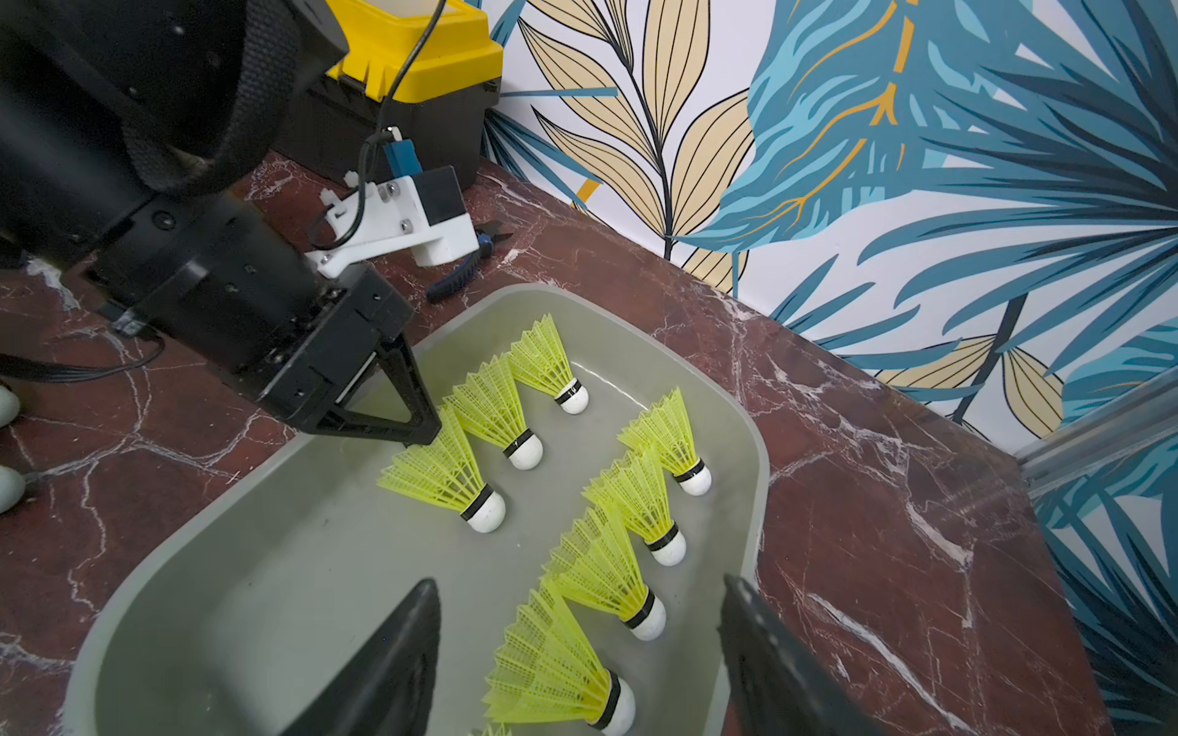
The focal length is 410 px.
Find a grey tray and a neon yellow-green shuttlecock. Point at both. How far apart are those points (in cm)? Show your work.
Grey tray: at (247, 609), depth ≈ 22.4 cm
Neon yellow-green shuttlecock: at (660, 430), depth ≈ 32.5 cm
Difference across the image ≈ 25.5 cm
Depth difference = 32.5 - 22.4 = 10.1 cm
Total distance = sqrt(difference across the image^2 + depth difference^2) = sqrt(25.5^2 + 10.1^2) = 27.4 cm
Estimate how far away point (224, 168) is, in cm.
13.5
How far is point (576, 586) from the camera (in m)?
0.243
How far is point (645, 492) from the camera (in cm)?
28.6
